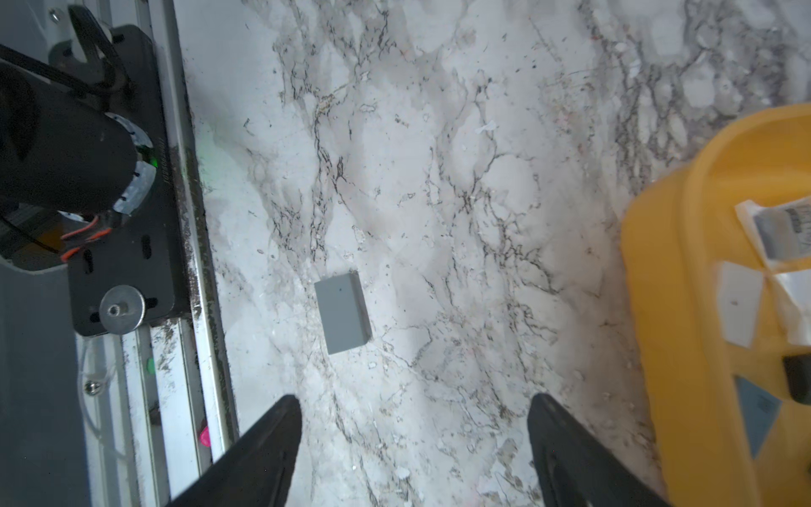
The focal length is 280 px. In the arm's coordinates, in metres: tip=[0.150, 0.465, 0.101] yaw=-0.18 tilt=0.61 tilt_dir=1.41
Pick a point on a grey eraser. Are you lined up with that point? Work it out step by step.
Grey eraser: at (339, 293)
Spot straight below the gripper: (410, 356)
Offset right in the image ≈ -0.046 m
Offset up in the image ≈ 0.037 m
Image right, in the arm's axes = (cos(yaw), sin(yaw)) = (cos(-0.18), sin(-0.18)) = (0.984, -0.179)
Image up, in the arm's axes = (-sin(yaw), cos(yaw)) = (0.179, 0.984)
Move = offset right × image right + offset up × image up = -0.046 × (0.984, -0.179) + 0.037 × (0.179, 0.984) = (-0.039, 0.045) m
Target = tip + move = (0.150, 0.465) + (-0.039, 0.045) = (0.111, 0.510) m
Length of the move = √((-0.039)² + 0.045²) = 0.060 m
Lined up (within 0.02 m)? 0.060 ≥ 0.02, so no
